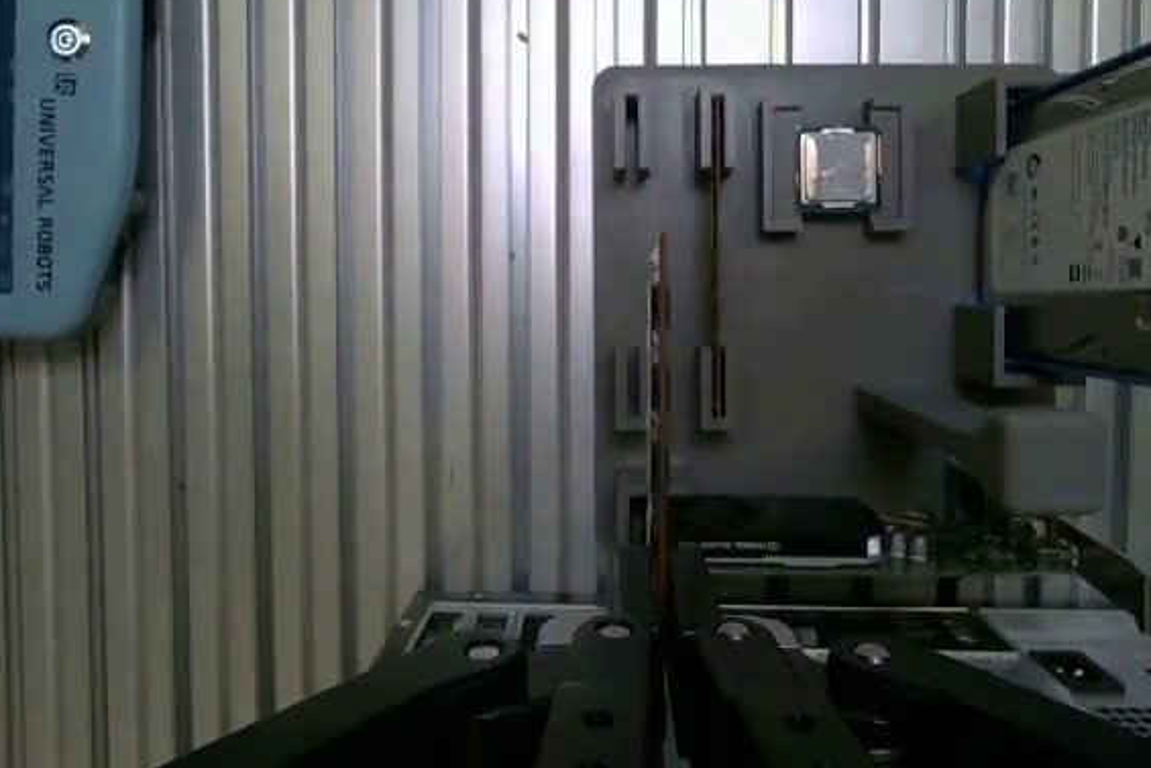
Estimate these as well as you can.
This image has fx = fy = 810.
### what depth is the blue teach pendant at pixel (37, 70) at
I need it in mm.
approximately 324 mm

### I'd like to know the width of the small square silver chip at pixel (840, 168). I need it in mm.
approximately 33 mm

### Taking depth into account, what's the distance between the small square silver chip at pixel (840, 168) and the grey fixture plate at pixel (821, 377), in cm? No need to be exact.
approximately 9 cm

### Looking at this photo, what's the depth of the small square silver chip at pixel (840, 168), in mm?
approximately 341 mm

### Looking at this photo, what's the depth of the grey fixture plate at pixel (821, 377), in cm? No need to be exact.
approximately 36 cm

